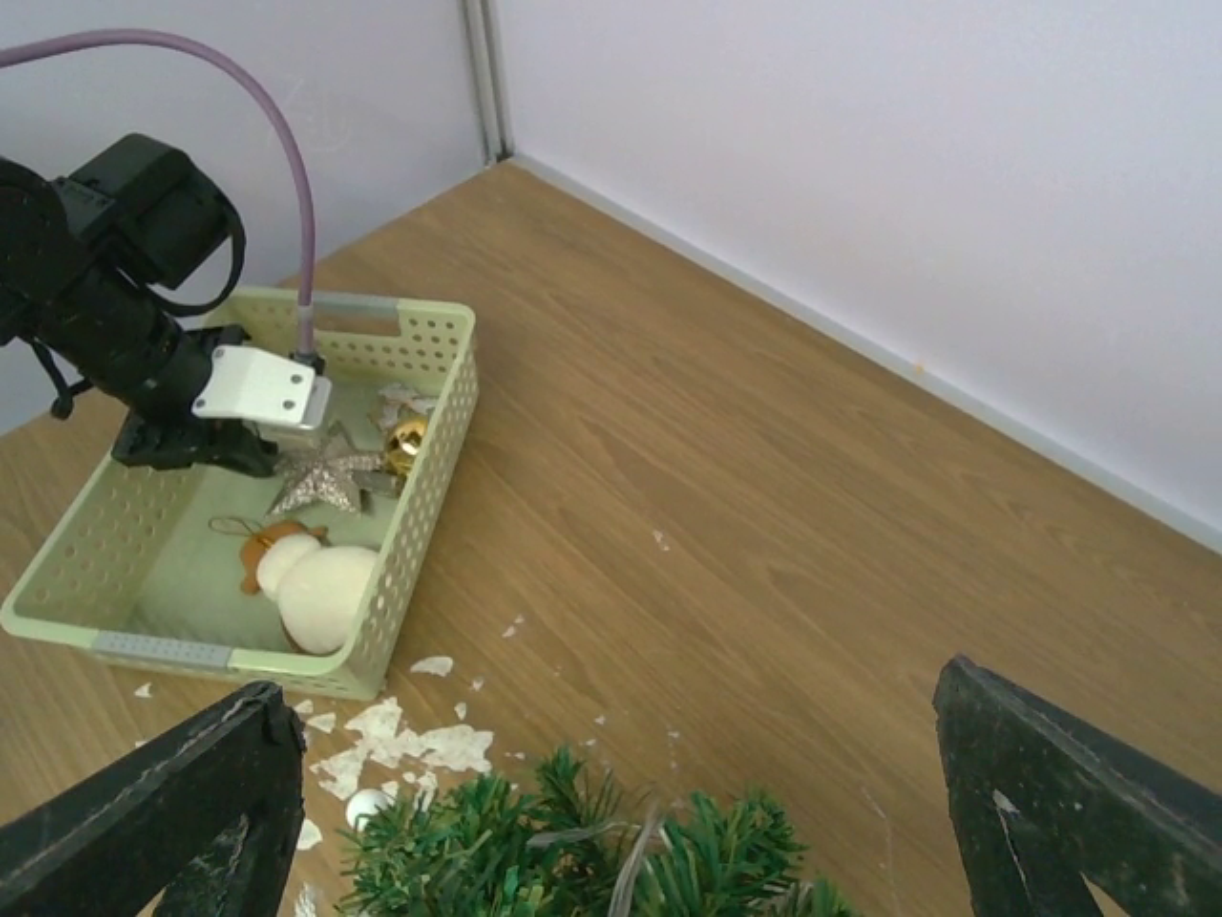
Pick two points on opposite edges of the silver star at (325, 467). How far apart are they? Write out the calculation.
Real span ≈ 8.0 cm
Edge pixels: (277, 470), (382, 465)
Apparent span = √((382 - 277)² + (470 - 465)²) = 105 px
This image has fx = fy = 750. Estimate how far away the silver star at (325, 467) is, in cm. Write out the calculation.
Depth = focal length · real span / apparent span = 750 · 8.0 / 105 = 57.1 cm
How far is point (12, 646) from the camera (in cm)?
49.2
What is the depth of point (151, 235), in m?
0.40
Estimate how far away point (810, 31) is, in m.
0.54
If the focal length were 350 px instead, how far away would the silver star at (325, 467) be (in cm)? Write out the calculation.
Depth = focal length · real span / apparent span = 350 · 8.0 / 105 = 26.7 cm
